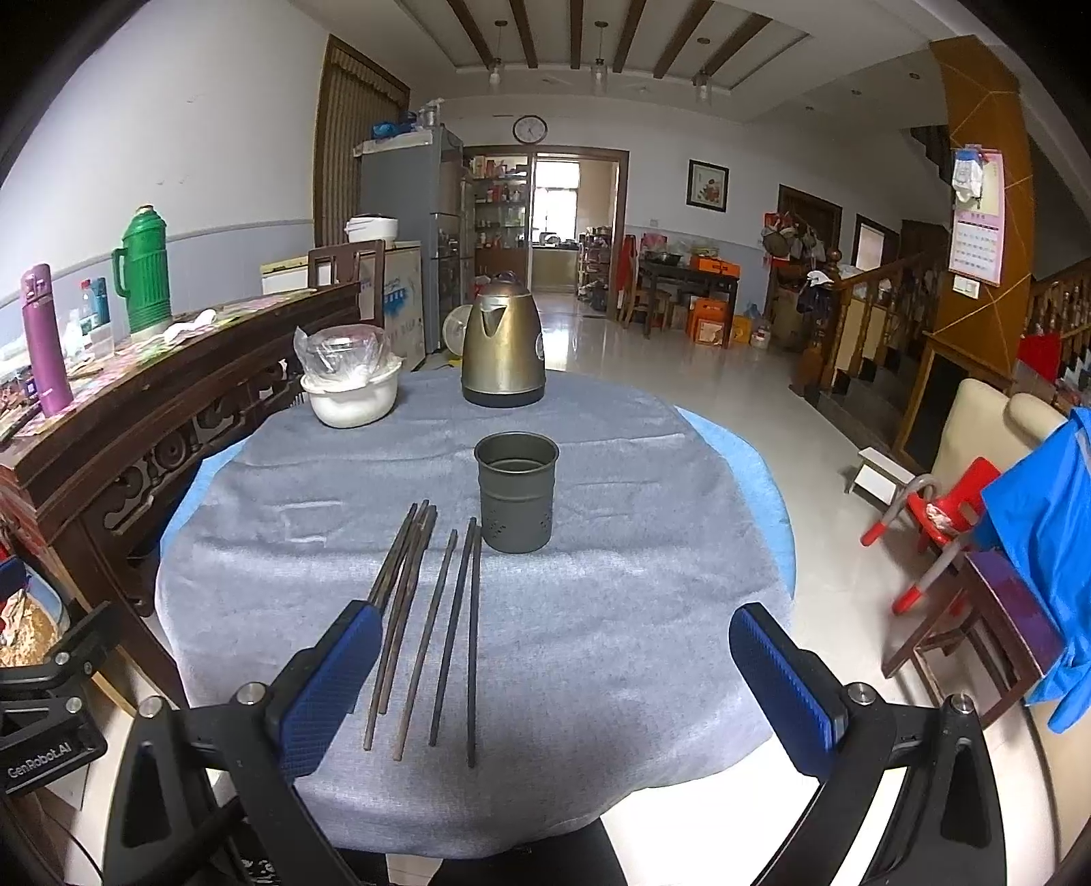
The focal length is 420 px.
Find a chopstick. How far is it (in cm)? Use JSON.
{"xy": [434, 610], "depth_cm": 35.3}
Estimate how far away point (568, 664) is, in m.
0.32
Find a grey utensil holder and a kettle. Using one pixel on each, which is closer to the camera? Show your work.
Grey utensil holder: at (517, 521), depth ≈ 40.0 cm
Kettle: at (502, 349), depth ≈ 68.3 cm
Compare the depths: 40.0 < 68.3
Closer to the camera: grey utensil holder
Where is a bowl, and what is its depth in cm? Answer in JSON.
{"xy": [358, 407], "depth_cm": 62.8}
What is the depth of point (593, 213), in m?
4.14
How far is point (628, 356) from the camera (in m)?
3.24
